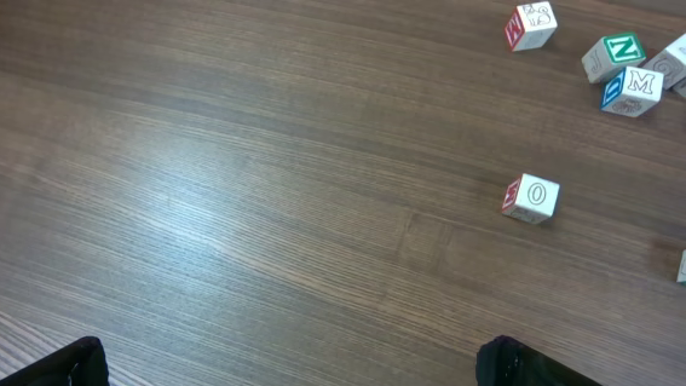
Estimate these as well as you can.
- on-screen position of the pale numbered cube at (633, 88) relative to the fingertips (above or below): above
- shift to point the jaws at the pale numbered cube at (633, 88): 30.3 cm to the right; 2.3 cm up
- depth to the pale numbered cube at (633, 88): 35.3 cm
